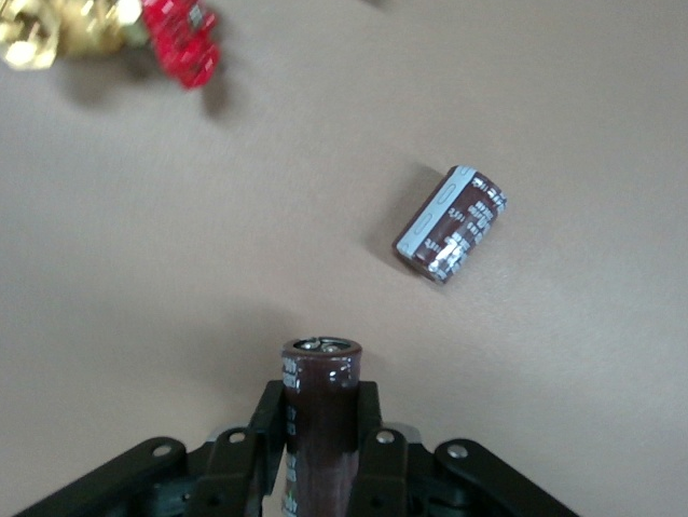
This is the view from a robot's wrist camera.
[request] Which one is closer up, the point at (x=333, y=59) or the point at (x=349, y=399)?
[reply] The point at (x=349, y=399) is closest.
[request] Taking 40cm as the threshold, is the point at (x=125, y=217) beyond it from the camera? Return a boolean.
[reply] False
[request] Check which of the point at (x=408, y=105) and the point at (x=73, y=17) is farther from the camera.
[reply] I think the point at (x=408, y=105).
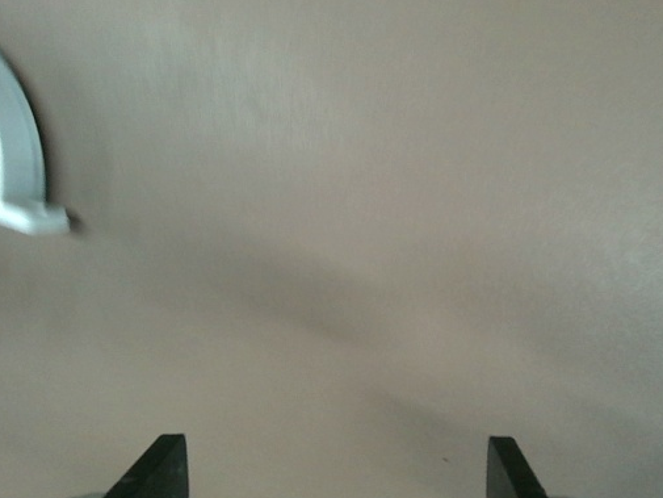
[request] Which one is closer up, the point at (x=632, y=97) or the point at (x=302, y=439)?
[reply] The point at (x=632, y=97) is closest.
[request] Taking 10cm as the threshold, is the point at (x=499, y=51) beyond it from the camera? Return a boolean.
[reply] True
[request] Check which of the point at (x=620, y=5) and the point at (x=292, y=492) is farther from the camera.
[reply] I think the point at (x=292, y=492).
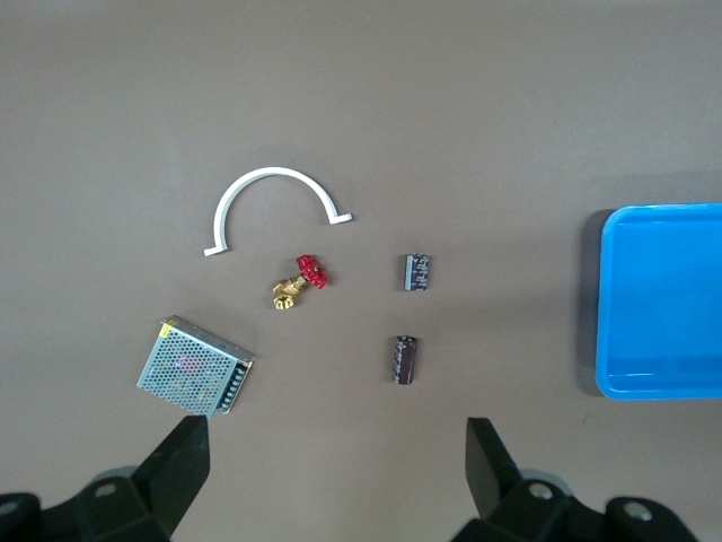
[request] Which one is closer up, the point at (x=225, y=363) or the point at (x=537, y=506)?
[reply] The point at (x=537, y=506) is closest.
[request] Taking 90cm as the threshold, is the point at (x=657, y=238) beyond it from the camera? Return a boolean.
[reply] False
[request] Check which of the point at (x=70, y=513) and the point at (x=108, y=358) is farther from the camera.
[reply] I think the point at (x=108, y=358).
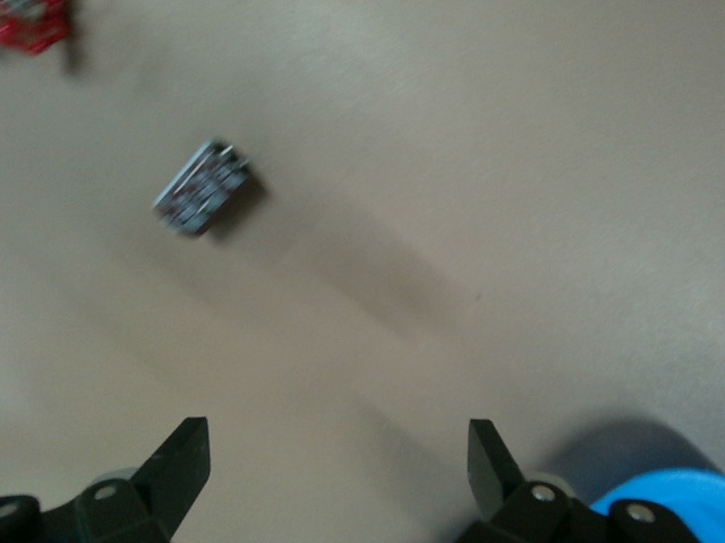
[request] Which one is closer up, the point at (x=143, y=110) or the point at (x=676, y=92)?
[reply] The point at (x=676, y=92) is closest.
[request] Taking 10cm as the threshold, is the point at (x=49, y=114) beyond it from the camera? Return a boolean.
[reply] True
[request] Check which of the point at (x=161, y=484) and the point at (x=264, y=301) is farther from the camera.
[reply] I think the point at (x=264, y=301).
